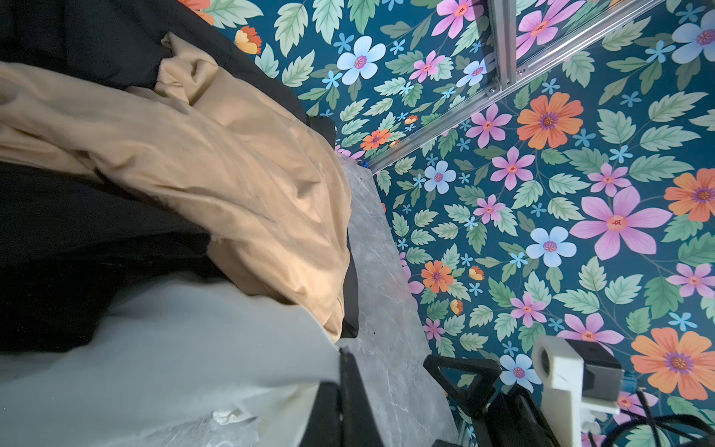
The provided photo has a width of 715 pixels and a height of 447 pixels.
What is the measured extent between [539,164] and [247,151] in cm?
66.2

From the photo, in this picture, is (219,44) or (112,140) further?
(219,44)

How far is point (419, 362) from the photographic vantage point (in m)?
0.593

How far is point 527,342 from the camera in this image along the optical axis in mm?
601

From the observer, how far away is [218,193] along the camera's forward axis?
0.175 metres

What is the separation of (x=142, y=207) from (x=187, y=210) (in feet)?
0.072

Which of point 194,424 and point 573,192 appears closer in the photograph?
point 194,424

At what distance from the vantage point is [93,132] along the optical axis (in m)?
0.135

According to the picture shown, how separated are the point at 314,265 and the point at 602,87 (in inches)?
28.33

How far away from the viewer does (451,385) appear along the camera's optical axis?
0.275m

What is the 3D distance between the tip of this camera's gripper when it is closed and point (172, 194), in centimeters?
13.8

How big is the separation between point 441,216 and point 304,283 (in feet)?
1.990

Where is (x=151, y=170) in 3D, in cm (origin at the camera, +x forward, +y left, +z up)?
(14.7, 11.4, 3.1)

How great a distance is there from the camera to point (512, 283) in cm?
61.7

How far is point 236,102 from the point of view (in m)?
0.259

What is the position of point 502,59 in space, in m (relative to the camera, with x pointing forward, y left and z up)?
(0.495, -0.315, 0.309)

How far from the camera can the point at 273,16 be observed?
0.326 metres

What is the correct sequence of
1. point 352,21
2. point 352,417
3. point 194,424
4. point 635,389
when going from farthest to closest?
1. point 635,389
2. point 352,21
3. point 194,424
4. point 352,417

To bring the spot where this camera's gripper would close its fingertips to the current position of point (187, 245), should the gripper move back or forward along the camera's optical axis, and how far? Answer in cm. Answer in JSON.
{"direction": "forward", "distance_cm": 6.1}

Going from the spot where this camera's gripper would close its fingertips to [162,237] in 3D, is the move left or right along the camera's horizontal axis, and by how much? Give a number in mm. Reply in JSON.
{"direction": "left", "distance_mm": 106}

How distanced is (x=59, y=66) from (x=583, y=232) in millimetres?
822

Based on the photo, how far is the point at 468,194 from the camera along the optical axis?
67.2 cm

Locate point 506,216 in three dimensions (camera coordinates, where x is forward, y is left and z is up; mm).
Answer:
(623, -406, 22)

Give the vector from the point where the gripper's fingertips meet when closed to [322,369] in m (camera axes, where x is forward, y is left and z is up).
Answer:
(0.015, 0.009, -0.008)

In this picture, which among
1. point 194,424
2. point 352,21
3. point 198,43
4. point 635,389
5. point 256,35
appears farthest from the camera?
point 635,389

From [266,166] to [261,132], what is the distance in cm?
5.0

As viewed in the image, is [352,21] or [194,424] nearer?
[194,424]
